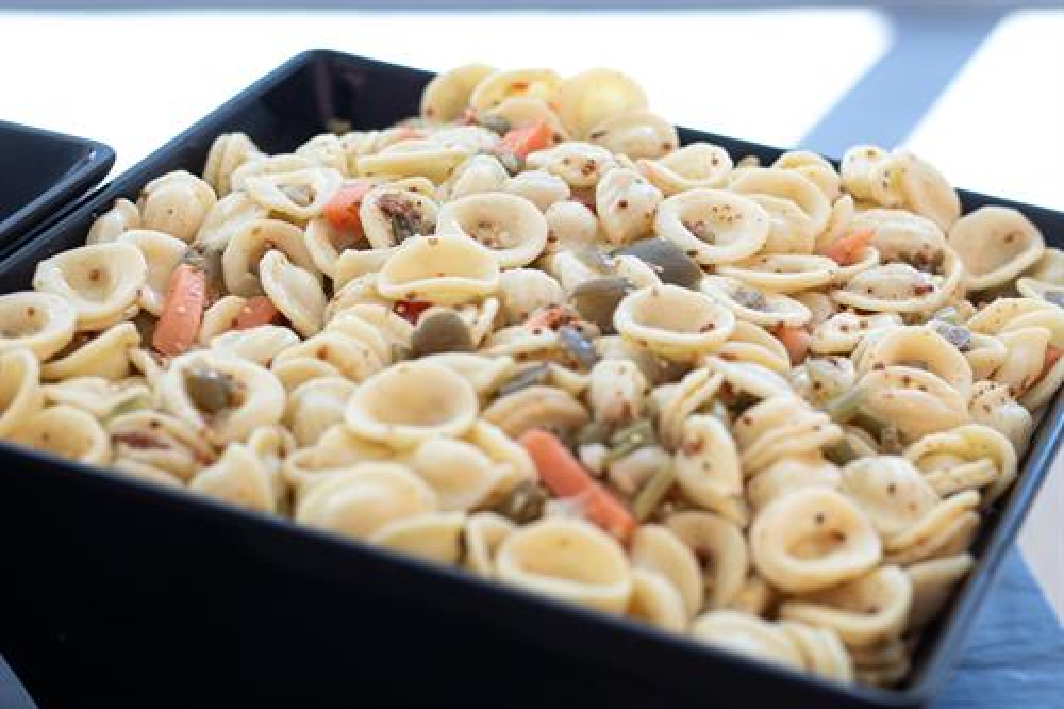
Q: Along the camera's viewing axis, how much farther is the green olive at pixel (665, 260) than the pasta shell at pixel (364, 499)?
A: 7.1 cm.
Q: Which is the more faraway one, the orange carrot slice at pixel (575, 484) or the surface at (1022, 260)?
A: The surface at (1022, 260).
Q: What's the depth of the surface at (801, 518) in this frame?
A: 38.7 cm.
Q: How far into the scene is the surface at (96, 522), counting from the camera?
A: 39.0 cm.
